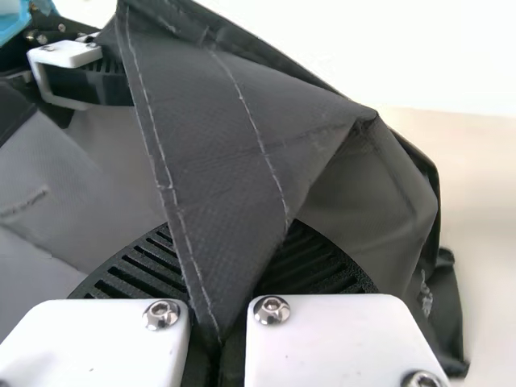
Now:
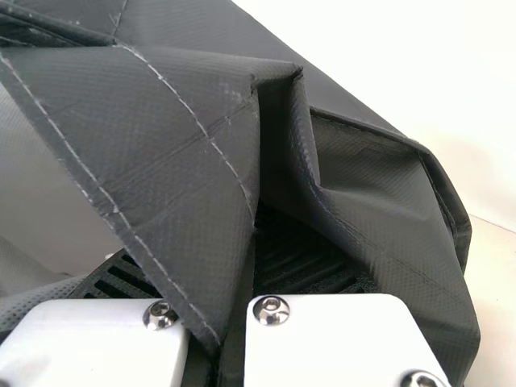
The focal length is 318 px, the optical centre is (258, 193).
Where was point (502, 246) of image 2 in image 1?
[482, 128]
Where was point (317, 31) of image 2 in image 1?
out of view
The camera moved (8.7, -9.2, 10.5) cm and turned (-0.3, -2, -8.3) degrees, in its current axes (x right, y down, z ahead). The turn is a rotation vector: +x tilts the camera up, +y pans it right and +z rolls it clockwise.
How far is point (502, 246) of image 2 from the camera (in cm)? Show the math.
Same point in image 1: (482, 128)
Lens distortion: small
Corrected for the turn = (482, 128) rotated by (0.3, 2, 8.3) degrees = (507, 159)
Parallax in y = 159 - 246 = -87 px
Pixels from centre = 159 - 193 = -34 px
Depth = (focal length · move down - pixels from centre · move ahead) / parallax = (318 · (-9.2) - (-34) · 10.5) / (-87) = (-2925.6 - (-357)) / (-87) = -2568.6 / (-87) = 29.5 cm
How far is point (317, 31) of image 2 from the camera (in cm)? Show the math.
Same point in image 1: out of view, so can't triangulate
Estimated depth ≈ 29.9 cm
